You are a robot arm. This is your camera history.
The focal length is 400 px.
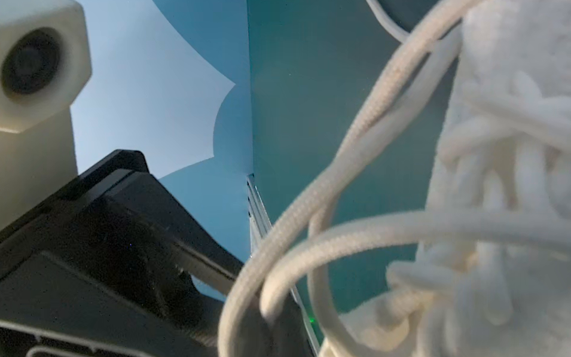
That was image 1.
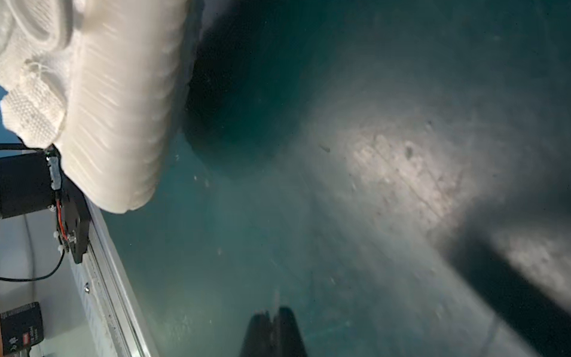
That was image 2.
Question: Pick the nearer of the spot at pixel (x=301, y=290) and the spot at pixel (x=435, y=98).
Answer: spot at pixel (x=435, y=98)

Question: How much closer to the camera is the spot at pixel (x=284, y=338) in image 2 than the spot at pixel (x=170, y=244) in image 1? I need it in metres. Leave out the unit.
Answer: 0.053

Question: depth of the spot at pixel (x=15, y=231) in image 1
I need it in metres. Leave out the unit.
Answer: 0.132

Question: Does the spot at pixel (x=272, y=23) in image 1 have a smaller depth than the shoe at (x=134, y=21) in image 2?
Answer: No.

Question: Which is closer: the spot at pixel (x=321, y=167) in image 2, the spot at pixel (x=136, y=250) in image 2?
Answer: spot at pixel (x=321, y=167) in image 2

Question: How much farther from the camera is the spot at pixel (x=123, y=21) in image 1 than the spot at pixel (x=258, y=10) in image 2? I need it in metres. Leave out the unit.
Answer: 0.428

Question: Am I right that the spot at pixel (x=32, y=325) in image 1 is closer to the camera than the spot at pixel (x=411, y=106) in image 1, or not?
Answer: No.

